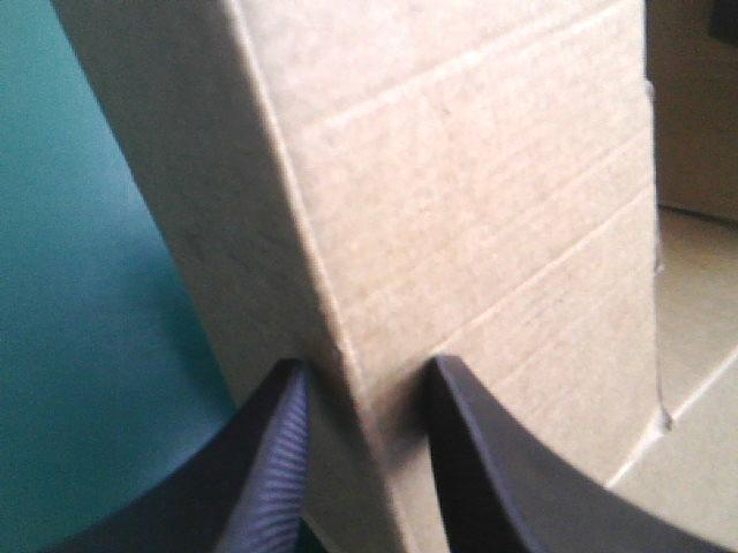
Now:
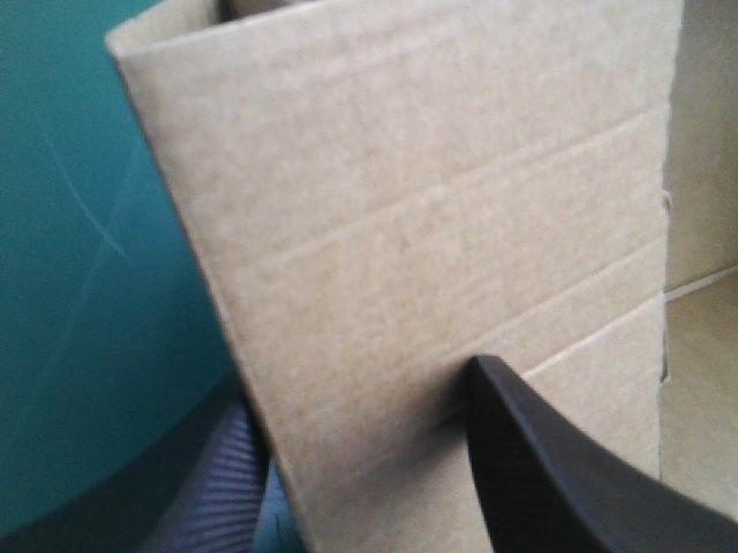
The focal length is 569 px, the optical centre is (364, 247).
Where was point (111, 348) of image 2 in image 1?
out of view
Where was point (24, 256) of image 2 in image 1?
out of view
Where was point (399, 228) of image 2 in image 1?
moved
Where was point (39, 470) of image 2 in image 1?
out of view
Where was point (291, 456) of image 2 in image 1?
moved
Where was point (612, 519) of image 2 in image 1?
on the gripper
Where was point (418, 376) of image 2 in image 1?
moved
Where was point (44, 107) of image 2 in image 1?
out of view
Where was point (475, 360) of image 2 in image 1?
on the gripper
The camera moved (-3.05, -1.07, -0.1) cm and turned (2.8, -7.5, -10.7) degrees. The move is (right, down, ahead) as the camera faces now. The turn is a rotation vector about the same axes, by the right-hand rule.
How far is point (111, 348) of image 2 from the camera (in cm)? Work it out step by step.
Same point in image 1: out of view, so can't triangulate
Depth ≈ 28.4 cm
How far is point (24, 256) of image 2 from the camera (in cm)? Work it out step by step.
Same point in image 1: out of view, so can't triangulate
Depth ≈ 27.8 cm
